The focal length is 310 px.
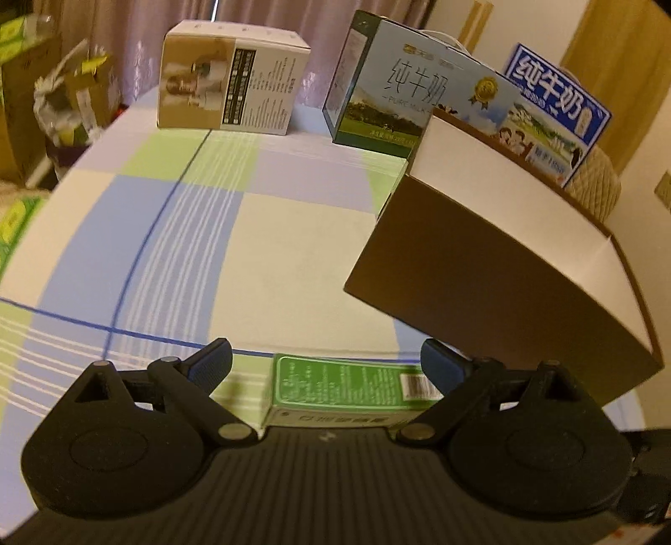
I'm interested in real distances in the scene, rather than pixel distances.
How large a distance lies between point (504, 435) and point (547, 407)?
18mm

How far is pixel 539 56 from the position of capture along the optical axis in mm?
367

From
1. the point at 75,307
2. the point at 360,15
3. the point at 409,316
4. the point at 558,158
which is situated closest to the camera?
the point at 75,307

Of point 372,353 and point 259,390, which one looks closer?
point 259,390

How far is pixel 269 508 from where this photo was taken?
41 millimetres

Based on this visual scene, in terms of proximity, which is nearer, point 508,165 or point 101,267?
point 101,267

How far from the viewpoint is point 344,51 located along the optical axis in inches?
15.89

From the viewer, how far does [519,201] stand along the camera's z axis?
379mm

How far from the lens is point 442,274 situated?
216 mm

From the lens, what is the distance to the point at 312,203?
1.092 ft

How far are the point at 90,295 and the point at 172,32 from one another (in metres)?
0.307

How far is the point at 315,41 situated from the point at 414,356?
1.271 metres

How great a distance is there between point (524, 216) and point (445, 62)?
0.248 metres

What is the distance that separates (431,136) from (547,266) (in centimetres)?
26.8

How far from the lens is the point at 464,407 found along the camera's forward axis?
0.230 feet

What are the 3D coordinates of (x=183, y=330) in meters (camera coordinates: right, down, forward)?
(-0.104, 0.043, 0.203)

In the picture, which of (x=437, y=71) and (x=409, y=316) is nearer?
(x=409, y=316)

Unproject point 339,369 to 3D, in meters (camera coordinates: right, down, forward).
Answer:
(0.005, 0.054, 0.165)

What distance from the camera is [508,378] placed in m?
0.081

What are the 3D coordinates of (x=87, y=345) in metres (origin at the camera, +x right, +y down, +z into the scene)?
(-0.171, 0.053, 0.167)

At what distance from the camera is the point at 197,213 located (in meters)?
0.276

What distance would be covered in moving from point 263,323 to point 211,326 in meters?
0.039

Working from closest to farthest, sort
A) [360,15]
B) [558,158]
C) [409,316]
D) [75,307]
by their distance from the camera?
1. [75,307]
2. [409,316]
3. [360,15]
4. [558,158]
